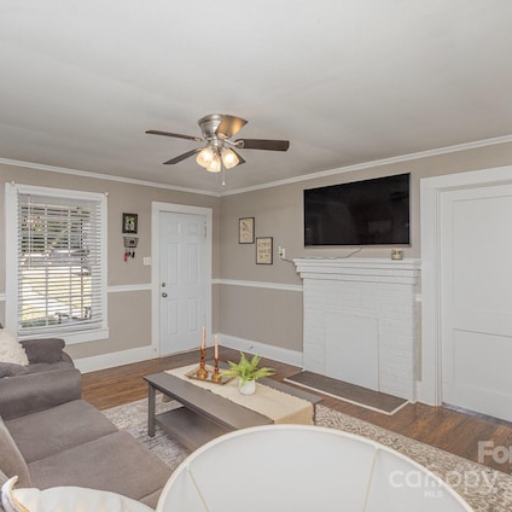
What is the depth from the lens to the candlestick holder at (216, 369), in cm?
277.1
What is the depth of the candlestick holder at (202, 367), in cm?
281.6
